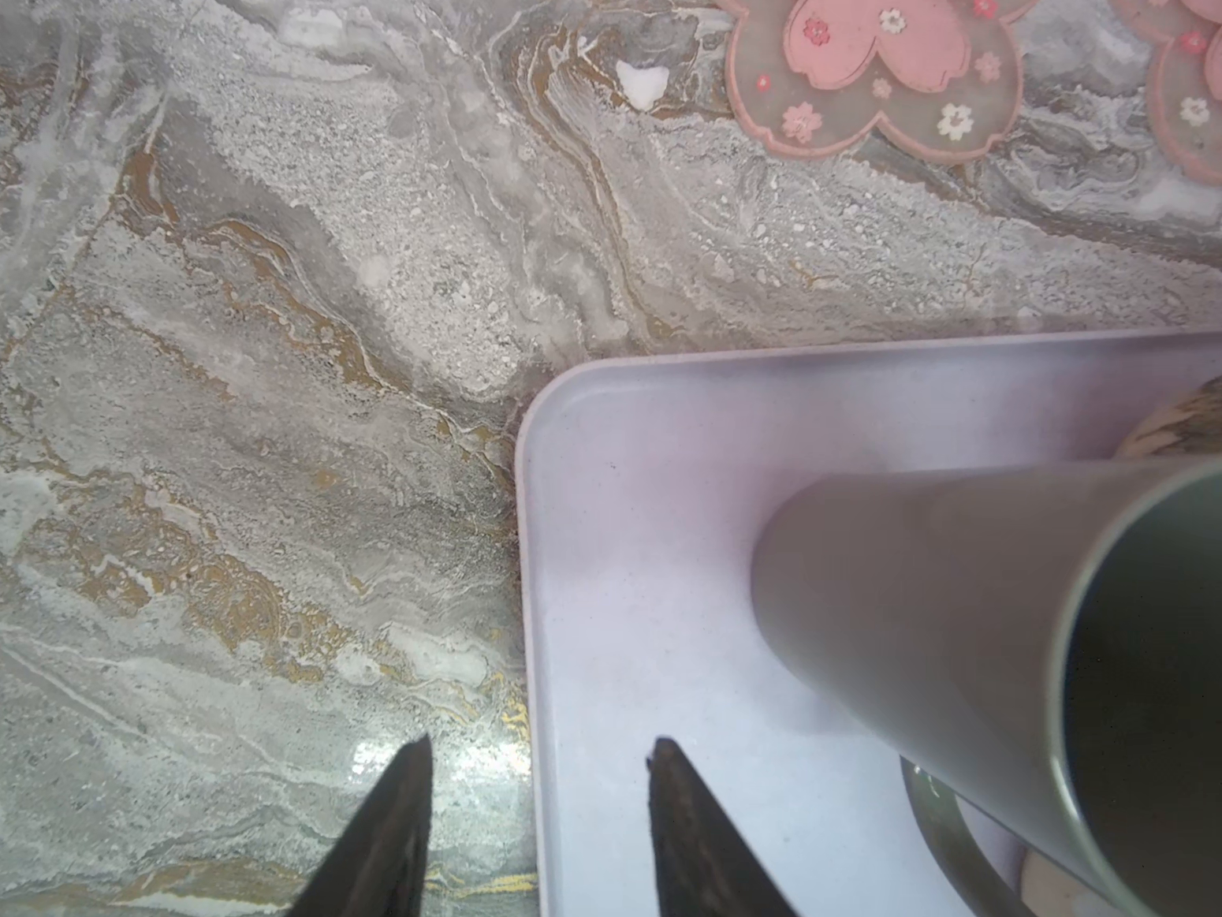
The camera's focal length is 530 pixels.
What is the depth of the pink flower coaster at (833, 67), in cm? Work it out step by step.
True span ≈ 12.2 cm
Edge pixels: (727, 81), (1022, 81)
Span in the image = 1022 - 727 = 295 px
Depth = focal length · true span / span in the image = 530 · 12.2 / 295 = 21.9 cm
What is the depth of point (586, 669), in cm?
19.6
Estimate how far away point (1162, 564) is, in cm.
12.5
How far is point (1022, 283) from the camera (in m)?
0.21
